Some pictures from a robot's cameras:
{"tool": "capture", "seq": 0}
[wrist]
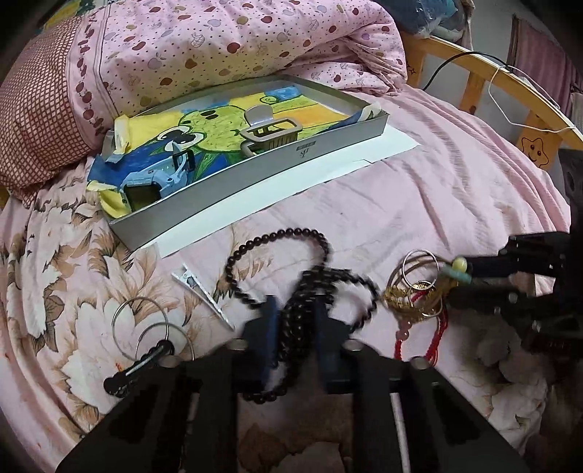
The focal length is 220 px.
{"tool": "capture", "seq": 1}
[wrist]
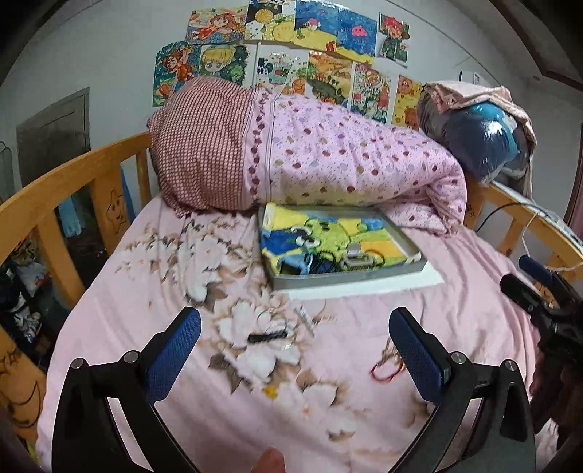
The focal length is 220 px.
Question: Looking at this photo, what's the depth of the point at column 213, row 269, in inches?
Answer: It's about 15.2 inches away.

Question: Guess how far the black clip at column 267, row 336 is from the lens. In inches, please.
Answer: Roughly 11.5 inches.

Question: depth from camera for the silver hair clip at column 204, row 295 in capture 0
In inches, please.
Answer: 5.1 inches from the camera.

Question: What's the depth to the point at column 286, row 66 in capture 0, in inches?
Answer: Looks like 13.8 inches.

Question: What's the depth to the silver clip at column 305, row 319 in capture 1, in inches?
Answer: Looks like 12.8 inches.

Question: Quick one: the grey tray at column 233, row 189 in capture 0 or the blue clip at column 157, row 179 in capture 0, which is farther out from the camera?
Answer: The grey tray.

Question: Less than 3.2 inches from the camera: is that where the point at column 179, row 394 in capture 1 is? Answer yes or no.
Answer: No.

